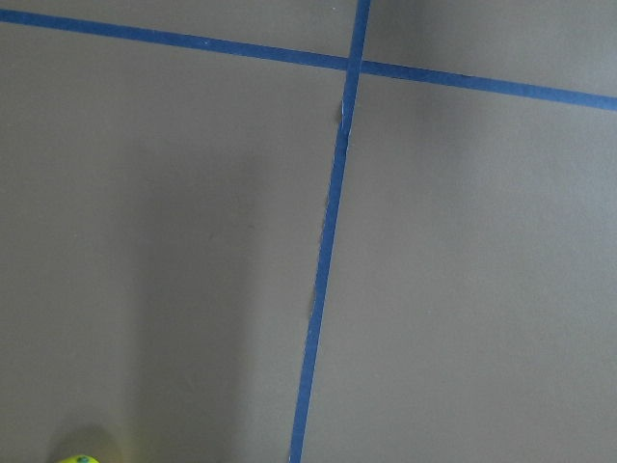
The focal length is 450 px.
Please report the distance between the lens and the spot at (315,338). 36.4 centimetres.
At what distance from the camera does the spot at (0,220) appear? 36.0 centimetres.
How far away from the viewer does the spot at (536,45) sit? 35.6 centimetres.
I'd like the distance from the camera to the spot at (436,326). 36.4 centimetres.
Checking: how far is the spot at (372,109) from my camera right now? 35.7 centimetres.
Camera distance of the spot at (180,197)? 35.9 centimetres.
